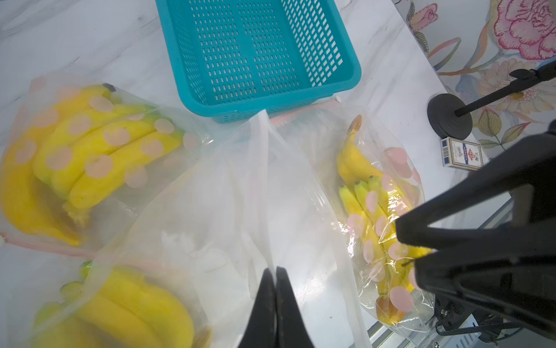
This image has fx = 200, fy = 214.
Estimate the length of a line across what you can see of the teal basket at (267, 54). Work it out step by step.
Physical size ≈ 26.3 cm
Edge pixels: (170, 61), (358, 61)
Size in the image = 358 - 170 = 188 px
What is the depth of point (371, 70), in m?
0.448
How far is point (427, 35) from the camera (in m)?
0.546
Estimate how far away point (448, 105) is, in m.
0.454
